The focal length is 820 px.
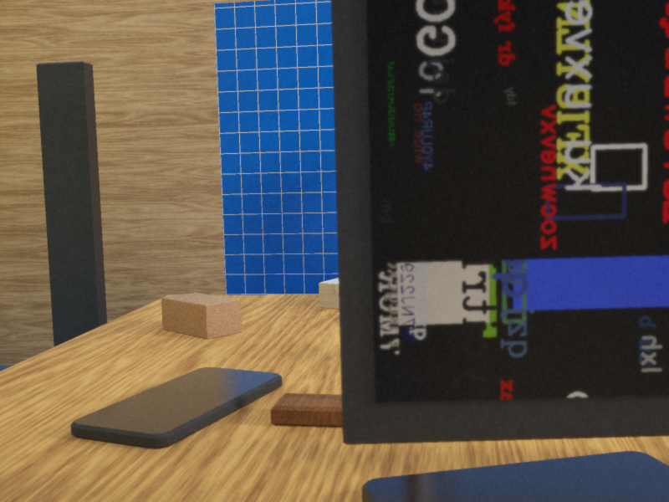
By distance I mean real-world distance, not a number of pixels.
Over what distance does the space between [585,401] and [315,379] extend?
36.8 centimetres

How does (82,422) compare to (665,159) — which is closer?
(665,159)

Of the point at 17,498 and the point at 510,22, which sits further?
the point at 17,498

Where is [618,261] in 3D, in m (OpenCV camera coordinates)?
(0.075, 0.003, 0.217)

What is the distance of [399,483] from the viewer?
363mm

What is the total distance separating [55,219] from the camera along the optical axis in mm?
1892

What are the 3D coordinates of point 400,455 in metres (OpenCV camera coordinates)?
(0.034, 0.105, 0.421)

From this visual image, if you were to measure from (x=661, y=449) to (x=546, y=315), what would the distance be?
245 millimetres

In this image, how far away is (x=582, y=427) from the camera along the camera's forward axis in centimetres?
22.2

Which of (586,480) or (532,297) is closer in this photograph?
(532,297)

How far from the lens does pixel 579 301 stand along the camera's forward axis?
21.8cm

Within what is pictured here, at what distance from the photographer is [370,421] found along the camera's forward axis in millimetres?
221

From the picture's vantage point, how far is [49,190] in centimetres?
188.7

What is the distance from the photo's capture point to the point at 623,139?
8.40 inches

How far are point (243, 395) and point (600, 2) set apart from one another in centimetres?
36.3

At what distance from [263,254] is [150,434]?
0.820 metres

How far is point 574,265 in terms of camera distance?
217mm
